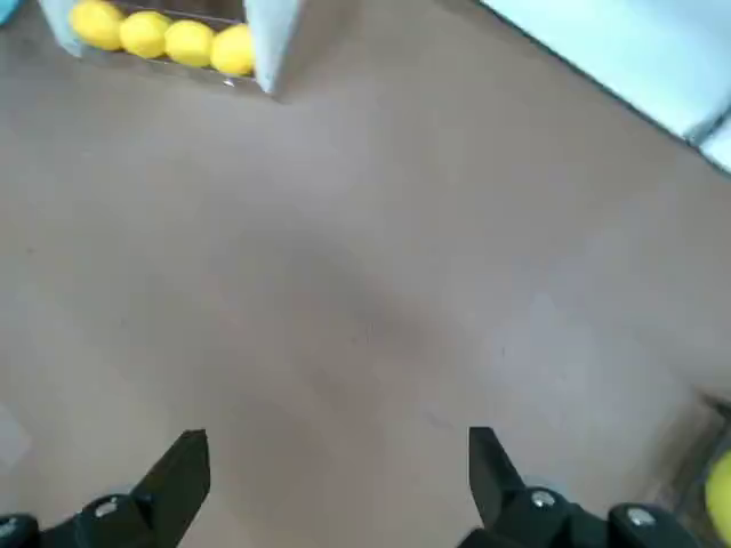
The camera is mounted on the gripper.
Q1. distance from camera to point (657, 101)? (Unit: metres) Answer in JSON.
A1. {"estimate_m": 0.500}

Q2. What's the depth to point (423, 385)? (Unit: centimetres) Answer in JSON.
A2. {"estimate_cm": 51.9}

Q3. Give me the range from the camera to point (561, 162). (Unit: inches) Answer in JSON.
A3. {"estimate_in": 20.3}

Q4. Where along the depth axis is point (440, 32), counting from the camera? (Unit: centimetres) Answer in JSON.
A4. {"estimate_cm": 57.0}

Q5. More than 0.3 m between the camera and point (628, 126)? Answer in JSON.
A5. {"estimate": true}

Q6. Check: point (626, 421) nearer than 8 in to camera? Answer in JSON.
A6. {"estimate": false}

